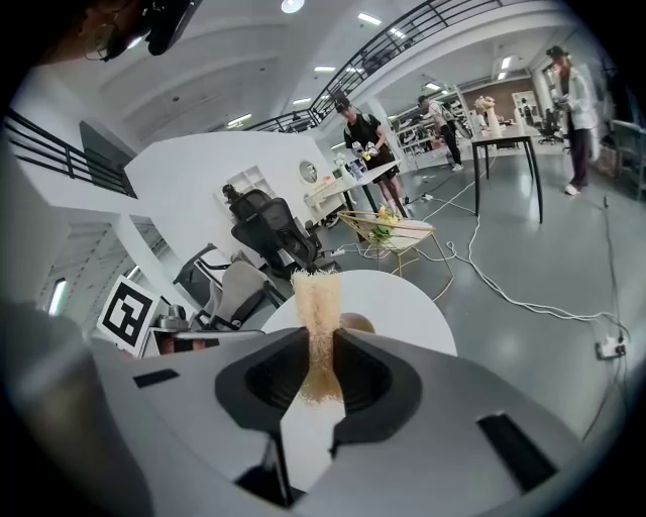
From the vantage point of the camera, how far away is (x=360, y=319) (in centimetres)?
25.5

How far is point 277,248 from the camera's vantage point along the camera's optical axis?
4.169 feet

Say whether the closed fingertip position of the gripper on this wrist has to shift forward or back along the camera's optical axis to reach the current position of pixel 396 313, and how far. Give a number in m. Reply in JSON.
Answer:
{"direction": "forward", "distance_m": 0.167}

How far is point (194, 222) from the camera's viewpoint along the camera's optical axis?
2306 millimetres

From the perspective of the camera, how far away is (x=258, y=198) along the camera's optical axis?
3.461 feet

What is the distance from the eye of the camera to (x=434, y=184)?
2234 mm

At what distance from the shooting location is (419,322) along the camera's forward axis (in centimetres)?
23.3

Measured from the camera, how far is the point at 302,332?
0.316ft

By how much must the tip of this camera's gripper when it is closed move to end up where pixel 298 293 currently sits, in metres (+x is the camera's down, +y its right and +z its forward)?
(-0.025, -0.012, 0.003)

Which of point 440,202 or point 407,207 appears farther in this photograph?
point 407,207

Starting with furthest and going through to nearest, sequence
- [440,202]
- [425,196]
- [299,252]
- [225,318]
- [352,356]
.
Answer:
[425,196] → [440,202] → [299,252] → [225,318] → [352,356]

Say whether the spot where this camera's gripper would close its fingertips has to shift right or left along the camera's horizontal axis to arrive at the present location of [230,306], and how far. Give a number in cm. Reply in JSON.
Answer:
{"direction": "left", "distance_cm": 66.9}

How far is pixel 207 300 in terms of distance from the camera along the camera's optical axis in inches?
61.73

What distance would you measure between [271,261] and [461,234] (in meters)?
1.78

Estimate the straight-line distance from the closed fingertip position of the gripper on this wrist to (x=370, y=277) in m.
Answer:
0.31

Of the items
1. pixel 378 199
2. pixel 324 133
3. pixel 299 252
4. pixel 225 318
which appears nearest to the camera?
pixel 225 318

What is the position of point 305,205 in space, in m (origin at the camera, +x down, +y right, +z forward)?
(-1.138, -0.417, 3.340)

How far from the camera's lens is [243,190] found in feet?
8.59

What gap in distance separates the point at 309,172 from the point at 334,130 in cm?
294.2

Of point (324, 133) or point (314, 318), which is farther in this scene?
point (324, 133)

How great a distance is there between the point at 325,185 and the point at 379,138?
85.41 inches

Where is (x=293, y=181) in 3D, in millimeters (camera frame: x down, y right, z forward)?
(-1649, -676, 3141)

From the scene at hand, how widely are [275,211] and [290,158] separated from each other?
2728 millimetres

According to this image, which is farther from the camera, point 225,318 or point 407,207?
point 407,207

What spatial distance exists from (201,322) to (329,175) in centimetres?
393.1

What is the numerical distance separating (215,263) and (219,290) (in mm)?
875

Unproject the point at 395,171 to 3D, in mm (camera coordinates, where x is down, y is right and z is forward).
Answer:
(-1079, 912, 1693)
